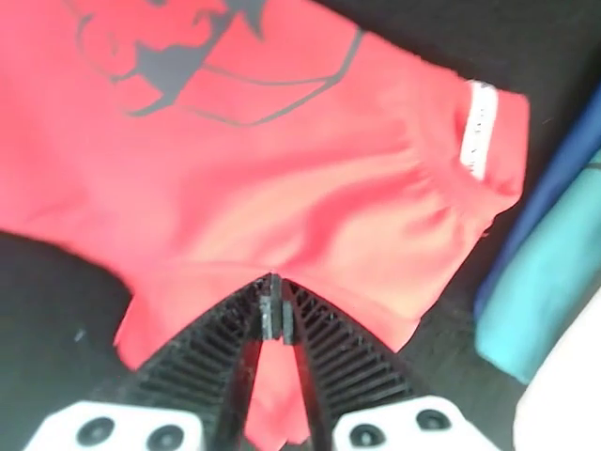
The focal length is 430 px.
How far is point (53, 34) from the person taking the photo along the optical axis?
19.3cm

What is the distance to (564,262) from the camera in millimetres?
195

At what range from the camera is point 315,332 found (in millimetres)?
104

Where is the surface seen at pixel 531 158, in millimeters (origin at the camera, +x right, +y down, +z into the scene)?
(120, -30, 217)

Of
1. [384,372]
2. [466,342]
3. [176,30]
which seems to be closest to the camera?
[384,372]

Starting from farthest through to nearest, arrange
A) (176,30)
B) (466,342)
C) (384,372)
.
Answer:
(466,342), (176,30), (384,372)

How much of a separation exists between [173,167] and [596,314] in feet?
0.625

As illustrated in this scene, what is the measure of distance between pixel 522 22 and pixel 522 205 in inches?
3.47

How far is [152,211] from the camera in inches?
7.97

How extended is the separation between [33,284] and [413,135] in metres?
0.215

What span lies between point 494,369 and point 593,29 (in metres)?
0.187

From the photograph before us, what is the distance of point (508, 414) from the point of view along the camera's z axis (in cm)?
25.9

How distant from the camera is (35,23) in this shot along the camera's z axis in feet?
0.631

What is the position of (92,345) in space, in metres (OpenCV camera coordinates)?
(-0.115, 0.072, 0.242)

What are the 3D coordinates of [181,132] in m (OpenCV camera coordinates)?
(-0.053, -0.041, 0.200)

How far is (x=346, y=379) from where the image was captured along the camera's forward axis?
0.089 metres

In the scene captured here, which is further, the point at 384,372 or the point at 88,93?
the point at 88,93

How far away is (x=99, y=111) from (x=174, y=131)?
1.40 inches

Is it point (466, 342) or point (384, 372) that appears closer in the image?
point (384, 372)

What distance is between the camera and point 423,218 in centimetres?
20.7

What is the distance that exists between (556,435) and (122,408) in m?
0.174

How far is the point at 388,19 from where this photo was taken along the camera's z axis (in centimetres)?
19.9

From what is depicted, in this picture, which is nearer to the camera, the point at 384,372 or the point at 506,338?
the point at 384,372
